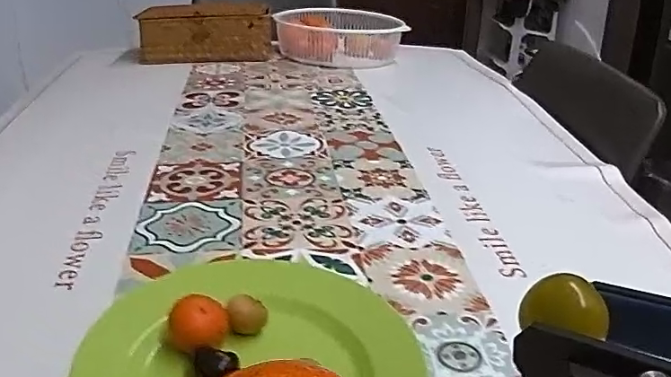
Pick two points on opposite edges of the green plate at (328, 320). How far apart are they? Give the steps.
Physical size ≈ 22.0 cm
Edge pixels: (70, 375), (408, 328)
Size in the image = sqrt((408 - 70)^2 + (375 - 328)^2) = 341 px
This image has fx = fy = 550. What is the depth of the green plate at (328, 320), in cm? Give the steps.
Depth = focal length * physical size / size in the image = 550 * 22.0 / 341 = 35.5 cm
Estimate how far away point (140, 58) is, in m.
1.031
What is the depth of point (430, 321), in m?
0.393
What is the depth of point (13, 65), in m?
1.736
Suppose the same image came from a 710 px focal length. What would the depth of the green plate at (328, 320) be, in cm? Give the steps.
Depth = focal length * physical size / size in the image = 710 * 22.0 / 341 = 45.8 cm
